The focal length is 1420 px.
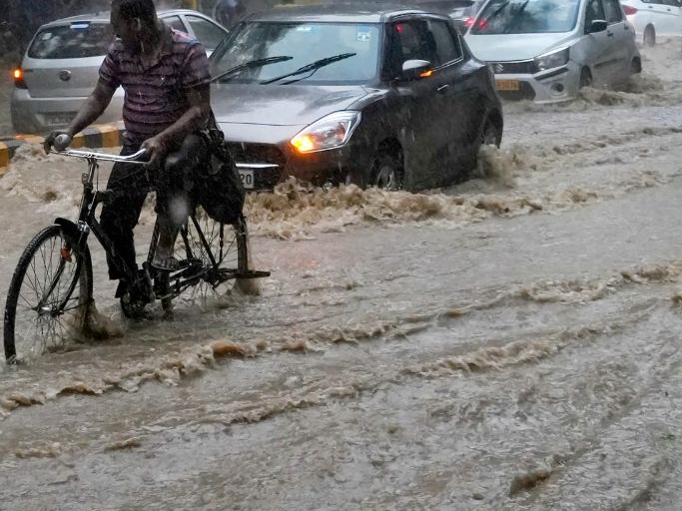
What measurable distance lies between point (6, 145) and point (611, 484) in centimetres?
861

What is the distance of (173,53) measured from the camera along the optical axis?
22.1 feet

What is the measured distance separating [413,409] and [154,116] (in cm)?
201

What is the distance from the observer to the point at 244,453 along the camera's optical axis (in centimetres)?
541

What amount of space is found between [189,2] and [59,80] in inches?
295

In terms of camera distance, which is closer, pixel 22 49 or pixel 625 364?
pixel 625 364

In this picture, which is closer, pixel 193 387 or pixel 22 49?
pixel 193 387

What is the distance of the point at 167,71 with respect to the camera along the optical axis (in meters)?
6.74

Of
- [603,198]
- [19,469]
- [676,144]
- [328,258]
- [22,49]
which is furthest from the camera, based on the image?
[22,49]

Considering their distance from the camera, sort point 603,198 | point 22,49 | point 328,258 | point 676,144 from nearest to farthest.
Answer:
1. point 328,258
2. point 603,198
3. point 676,144
4. point 22,49

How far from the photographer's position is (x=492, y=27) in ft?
59.6

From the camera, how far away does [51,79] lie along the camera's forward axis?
48.4ft

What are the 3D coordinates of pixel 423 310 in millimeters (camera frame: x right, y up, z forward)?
(442, -296, 7576)

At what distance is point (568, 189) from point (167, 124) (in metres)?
5.25

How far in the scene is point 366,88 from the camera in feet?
33.5

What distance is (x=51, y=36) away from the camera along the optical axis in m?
14.9

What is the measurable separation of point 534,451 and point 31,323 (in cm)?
245

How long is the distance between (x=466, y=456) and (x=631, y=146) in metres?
9.34

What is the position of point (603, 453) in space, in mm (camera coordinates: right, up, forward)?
(975, -737, 5248)

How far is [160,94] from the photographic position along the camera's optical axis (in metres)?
6.80

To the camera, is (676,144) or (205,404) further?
(676,144)

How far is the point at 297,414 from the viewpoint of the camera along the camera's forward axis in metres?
5.86

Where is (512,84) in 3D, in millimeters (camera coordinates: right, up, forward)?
(2074, 2070, 17096)
